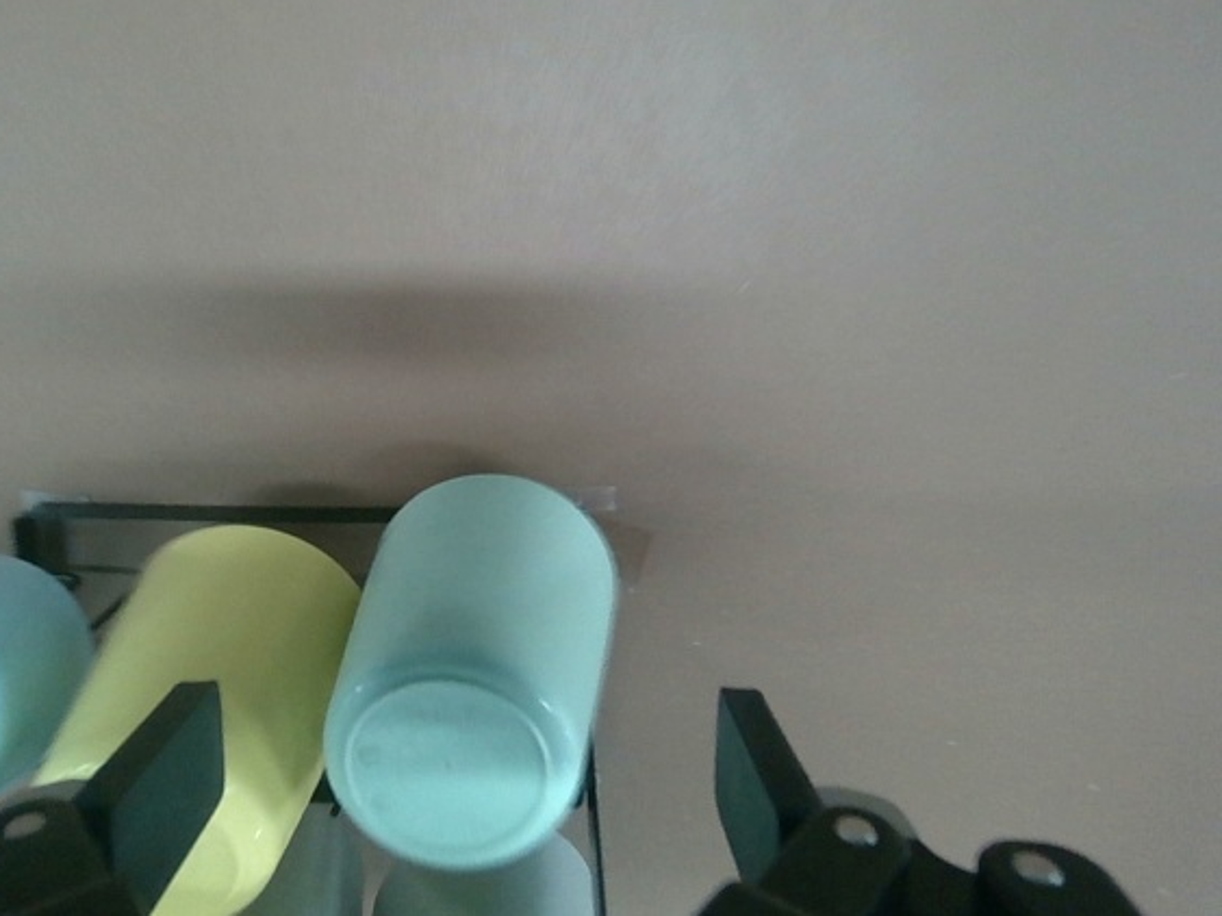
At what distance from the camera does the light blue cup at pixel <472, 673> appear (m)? About 0.178m from the camera.
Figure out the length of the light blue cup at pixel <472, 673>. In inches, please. It comes to about 3.9in.
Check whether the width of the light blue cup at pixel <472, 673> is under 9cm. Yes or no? yes
